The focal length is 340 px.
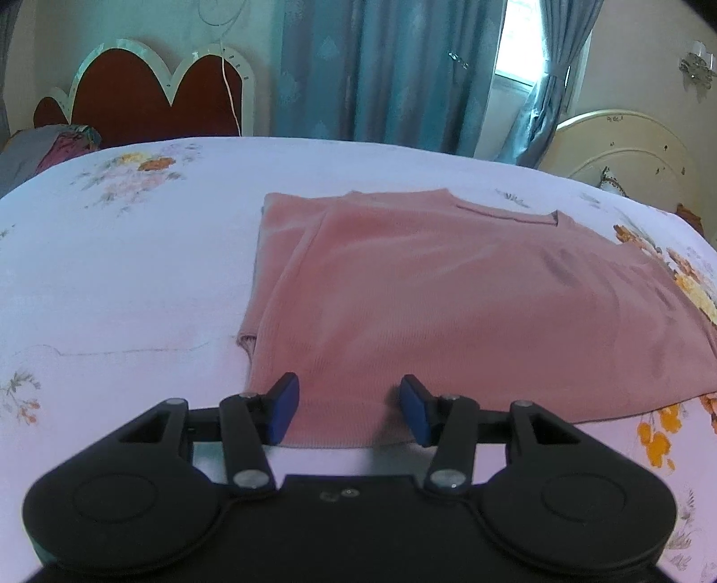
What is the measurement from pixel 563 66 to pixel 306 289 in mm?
1544

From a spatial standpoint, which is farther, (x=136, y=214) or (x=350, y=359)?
(x=136, y=214)

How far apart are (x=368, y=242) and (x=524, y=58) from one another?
1438 millimetres

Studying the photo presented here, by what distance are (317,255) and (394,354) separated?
3.57 inches

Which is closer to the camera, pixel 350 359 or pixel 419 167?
pixel 350 359

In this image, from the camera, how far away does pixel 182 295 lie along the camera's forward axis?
20.3cm

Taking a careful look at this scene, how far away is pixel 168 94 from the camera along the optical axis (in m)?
1.043

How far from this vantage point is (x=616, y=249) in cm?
34.6

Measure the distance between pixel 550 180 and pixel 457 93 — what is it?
824 millimetres

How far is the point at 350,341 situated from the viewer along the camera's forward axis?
0.570 feet

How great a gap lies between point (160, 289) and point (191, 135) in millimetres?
1319

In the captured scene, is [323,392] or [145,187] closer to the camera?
[323,392]

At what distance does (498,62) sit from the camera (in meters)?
1.000

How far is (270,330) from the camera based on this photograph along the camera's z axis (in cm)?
17.3

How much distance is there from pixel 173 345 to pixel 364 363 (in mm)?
108

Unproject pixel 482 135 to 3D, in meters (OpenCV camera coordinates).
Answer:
(0.581, -0.747, 1.228)

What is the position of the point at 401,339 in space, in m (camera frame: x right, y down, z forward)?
(0.028, 0.017, 0.176)

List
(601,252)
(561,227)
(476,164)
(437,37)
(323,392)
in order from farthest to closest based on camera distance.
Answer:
(437,37), (476,164), (561,227), (601,252), (323,392)

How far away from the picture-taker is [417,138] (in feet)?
4.037

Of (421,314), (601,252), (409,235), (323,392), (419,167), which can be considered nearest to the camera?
(323,392)

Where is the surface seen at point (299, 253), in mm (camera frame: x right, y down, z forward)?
(-33, -36, 221)

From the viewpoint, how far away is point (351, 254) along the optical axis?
0.231 m

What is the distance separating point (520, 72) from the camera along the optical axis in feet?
3.357
